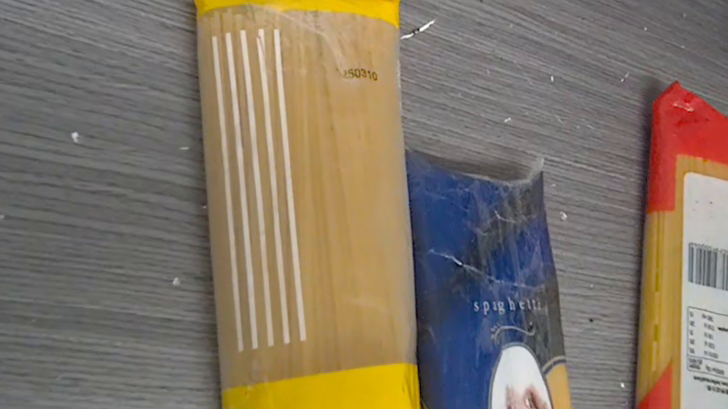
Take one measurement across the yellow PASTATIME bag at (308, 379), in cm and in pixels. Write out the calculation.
Real size: about 6.4 cm
Endpoints: (223, 386), (414, 372)
Size in the image = sqrt((414 - 223)^2 + (386 - 372)^2) = 192 px
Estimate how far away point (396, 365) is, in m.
0.212
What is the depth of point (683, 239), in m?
0.331
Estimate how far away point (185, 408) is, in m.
0.219
